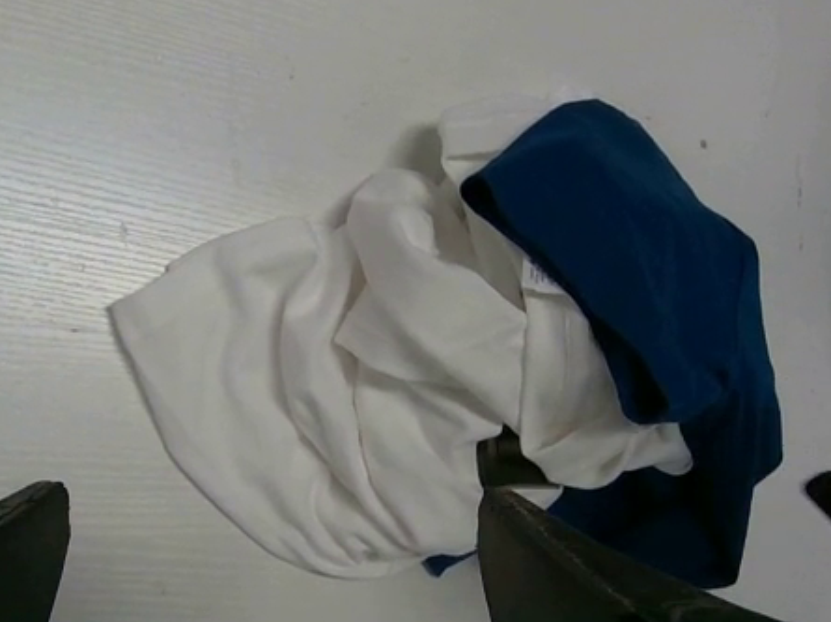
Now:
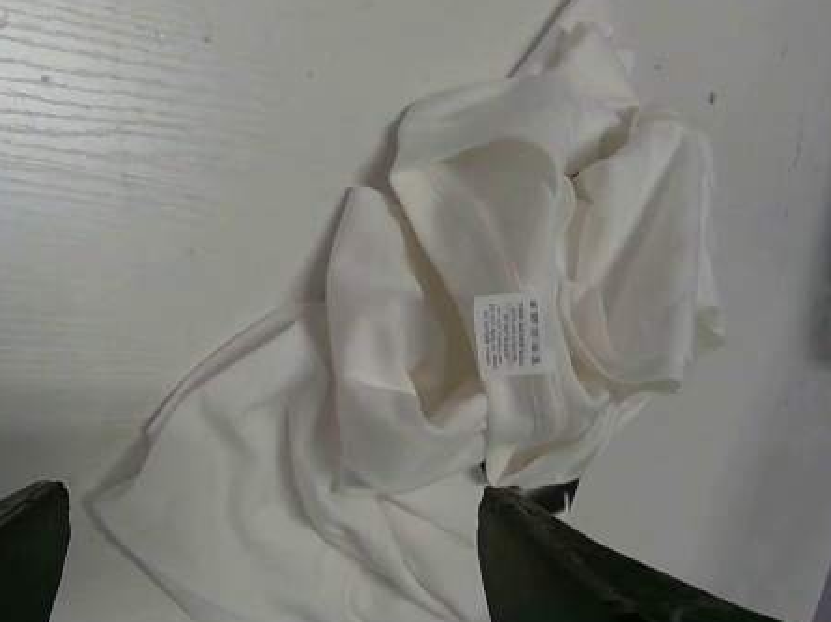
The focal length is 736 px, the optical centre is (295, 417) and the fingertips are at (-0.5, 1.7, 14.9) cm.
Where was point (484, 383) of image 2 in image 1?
[524, 293]
